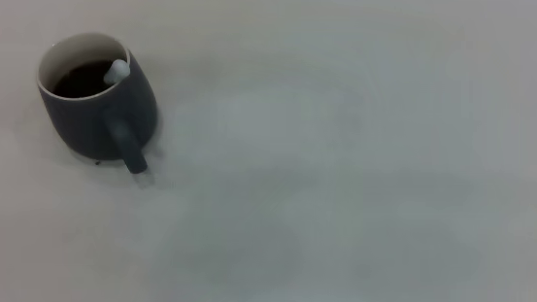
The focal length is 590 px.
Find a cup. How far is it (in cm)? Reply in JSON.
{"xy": [96, 101], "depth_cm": 49.6}
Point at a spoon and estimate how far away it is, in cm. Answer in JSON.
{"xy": [117, 73], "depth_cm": 50.8}
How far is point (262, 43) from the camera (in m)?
0.64
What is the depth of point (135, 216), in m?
0.53
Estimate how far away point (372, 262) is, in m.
0.51
